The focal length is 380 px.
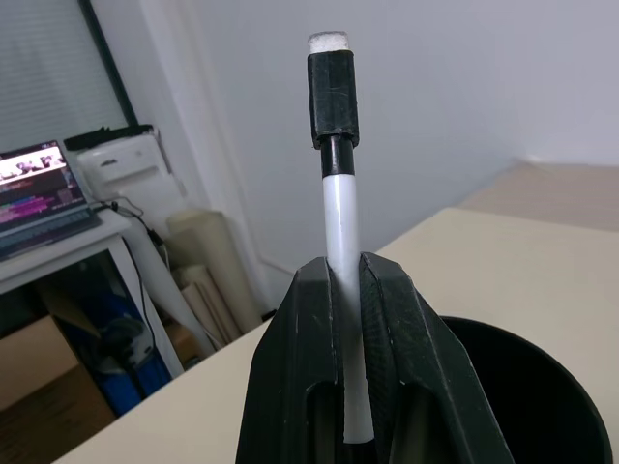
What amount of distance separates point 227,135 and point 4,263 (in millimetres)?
654

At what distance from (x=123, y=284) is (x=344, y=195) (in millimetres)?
1052

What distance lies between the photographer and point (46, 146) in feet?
3.373

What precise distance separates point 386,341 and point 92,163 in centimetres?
139.3

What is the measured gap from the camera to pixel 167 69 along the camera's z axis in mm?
1077

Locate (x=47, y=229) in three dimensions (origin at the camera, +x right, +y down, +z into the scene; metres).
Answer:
(-0.697, -0.008, 1.005)

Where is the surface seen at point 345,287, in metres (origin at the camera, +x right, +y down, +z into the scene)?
(0.009, 0.013, 0.093)

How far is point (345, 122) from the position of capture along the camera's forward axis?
0.102 m

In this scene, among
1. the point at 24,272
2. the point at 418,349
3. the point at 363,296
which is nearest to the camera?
the point at 418,349

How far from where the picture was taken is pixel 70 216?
3.466 ft

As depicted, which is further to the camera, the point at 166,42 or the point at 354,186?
the point at 166,42

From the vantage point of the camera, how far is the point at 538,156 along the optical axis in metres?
0.542

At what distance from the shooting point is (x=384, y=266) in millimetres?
86

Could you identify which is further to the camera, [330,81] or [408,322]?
[330,81]

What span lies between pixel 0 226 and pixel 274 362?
4.041ft

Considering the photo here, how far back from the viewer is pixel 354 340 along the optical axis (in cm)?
9.1

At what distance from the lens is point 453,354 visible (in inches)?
2.49

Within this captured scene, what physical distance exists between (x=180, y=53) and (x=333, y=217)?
1168mm

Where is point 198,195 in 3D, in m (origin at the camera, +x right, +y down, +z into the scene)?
(-0.372, -0.124, 1.280)

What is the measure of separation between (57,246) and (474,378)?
1.031 metres

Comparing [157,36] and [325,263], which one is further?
[157,36]

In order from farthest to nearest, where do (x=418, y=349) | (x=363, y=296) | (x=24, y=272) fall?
(x=24, y=272)
(x=363, y=296)
(x=418, y=349)

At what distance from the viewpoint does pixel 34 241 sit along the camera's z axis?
0.951 m
